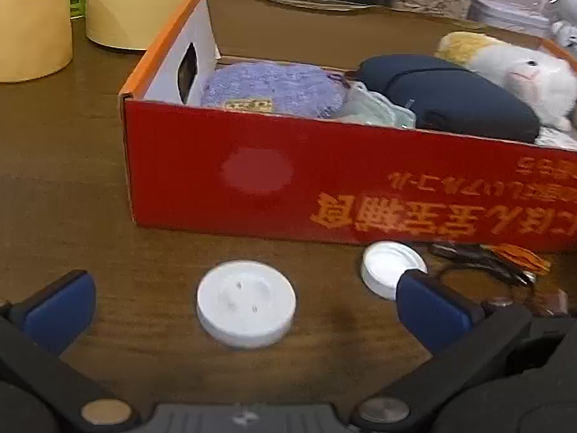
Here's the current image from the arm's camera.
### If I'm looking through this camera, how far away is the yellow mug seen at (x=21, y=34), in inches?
About 13.7 in.

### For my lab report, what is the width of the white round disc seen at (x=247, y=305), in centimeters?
It measures about 4.1 cm.

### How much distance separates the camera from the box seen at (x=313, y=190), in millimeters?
210 mm from the camera.

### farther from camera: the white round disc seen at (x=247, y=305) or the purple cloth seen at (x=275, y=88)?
It would be the purple cloth.

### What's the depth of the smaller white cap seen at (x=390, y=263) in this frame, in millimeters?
The depth is 209 mm.

